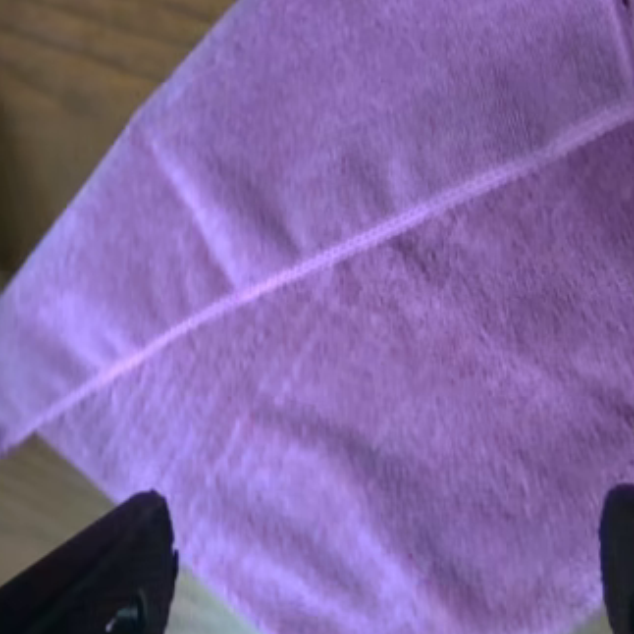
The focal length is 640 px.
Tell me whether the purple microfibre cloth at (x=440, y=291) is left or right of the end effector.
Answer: right
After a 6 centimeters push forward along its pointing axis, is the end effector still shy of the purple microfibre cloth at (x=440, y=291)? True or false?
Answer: True.
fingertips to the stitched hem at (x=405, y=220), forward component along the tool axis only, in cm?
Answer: 12.8
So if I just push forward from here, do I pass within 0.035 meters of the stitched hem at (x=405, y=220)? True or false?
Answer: True.
